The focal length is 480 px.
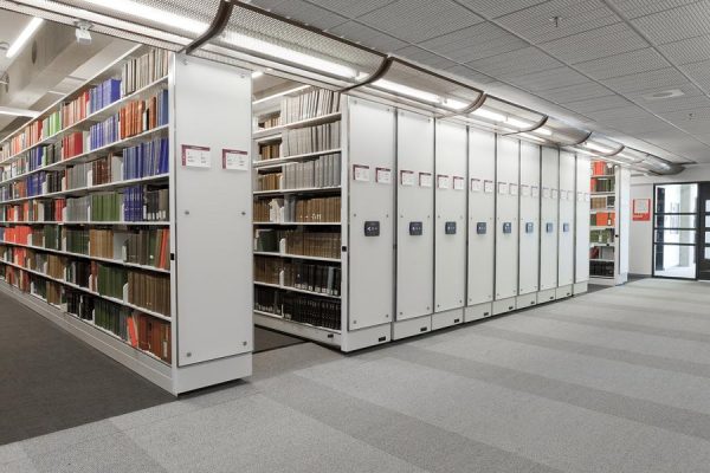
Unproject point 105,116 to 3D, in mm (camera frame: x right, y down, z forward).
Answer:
(-2566, -1237, 4918)

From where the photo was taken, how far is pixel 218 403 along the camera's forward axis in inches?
134

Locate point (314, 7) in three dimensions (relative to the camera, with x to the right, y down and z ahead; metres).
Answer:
(-0.28, -1.56, 3.25)

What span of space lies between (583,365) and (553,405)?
1.19 m

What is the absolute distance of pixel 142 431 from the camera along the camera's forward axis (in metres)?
2.95

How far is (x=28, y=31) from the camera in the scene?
182 inches

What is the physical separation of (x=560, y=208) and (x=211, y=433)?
22.4 ft

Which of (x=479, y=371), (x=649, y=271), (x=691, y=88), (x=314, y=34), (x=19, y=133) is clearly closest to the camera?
(x=314, y=34)

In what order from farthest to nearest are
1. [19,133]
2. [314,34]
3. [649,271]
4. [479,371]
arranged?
1. [649,271]
2. [19,133]
3. [479,371]
4. [314,34]

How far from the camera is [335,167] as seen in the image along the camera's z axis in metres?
4.72

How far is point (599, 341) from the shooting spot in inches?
210

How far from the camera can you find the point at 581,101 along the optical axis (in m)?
5.61

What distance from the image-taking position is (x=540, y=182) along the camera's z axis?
741 cm

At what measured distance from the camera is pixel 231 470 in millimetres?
2490

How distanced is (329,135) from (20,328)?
435 cm

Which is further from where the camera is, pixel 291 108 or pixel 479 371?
pixel 291 108

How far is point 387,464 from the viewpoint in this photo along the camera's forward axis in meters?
2.56

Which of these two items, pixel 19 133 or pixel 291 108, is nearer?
pixel 291 108

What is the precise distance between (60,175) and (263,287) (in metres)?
2.84

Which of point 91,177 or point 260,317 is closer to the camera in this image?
point 91,177

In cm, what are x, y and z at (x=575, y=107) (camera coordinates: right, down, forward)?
(272, -160, 589)

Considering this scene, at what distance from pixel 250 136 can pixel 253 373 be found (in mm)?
1993

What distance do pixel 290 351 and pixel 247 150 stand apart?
206 centimetres
